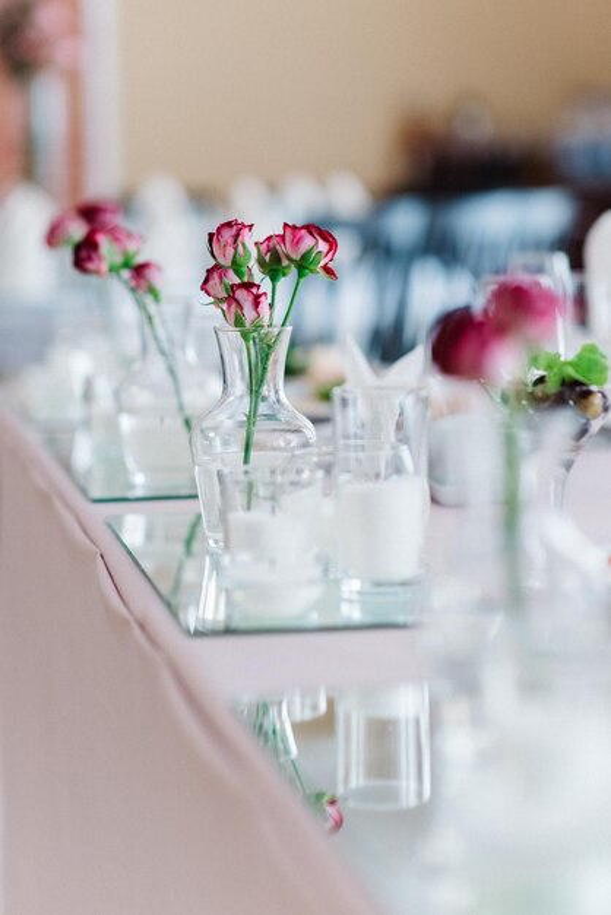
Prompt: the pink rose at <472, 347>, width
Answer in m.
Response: 0.03m

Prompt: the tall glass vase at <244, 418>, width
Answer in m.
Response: 0.07m

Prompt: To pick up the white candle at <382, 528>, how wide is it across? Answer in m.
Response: 0.05m

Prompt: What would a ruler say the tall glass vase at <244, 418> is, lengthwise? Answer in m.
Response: 0.15m

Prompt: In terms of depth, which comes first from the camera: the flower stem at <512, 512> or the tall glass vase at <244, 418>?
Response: the flower stem

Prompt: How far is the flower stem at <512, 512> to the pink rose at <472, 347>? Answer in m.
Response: 0.09m

